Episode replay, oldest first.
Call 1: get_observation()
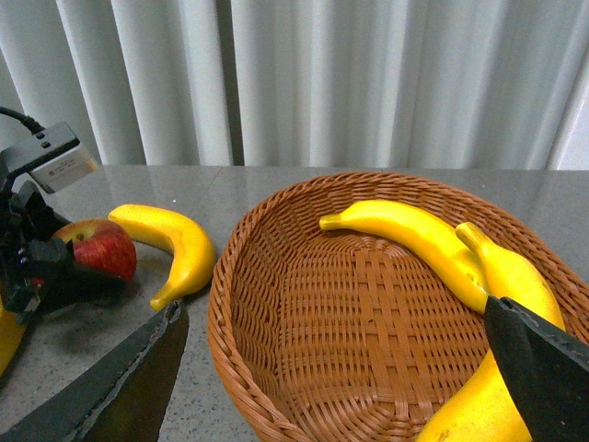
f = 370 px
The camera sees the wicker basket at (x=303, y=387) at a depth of twenty-four centimetres.
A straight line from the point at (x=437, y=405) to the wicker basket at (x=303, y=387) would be nine centimetres long.
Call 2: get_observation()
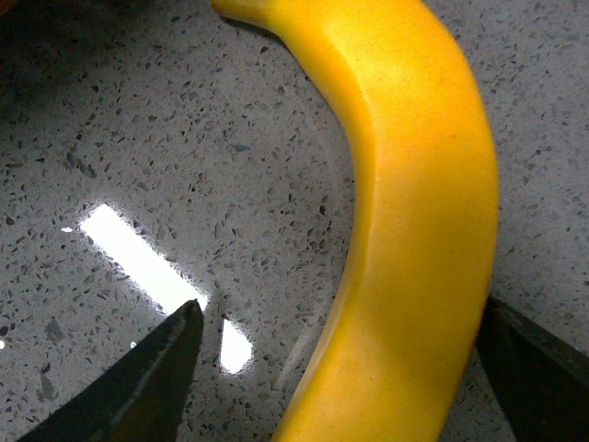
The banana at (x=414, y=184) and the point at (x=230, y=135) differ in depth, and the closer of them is the banana at (x=414, y=184).
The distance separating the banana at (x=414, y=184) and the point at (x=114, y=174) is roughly nine centimetres.
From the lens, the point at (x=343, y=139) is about twelve centimetres away.
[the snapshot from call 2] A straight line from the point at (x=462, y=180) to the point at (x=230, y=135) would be seven centimetres long.
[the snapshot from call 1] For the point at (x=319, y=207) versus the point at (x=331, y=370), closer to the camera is the point at (x=331, y=370).
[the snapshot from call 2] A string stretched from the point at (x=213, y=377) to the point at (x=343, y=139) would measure nine centimetres.
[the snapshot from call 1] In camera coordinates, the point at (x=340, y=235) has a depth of forty centimetres.
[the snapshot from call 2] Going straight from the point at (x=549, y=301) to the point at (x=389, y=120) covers nine centimetres.
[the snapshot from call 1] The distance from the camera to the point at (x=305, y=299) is thirty-two centimetres.
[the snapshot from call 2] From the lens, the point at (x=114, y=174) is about twelve centimetres away.
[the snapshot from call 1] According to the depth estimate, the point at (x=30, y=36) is fifty-five centimetres from the camera.
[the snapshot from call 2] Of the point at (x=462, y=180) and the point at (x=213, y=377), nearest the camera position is the point at (x=462, y=180).
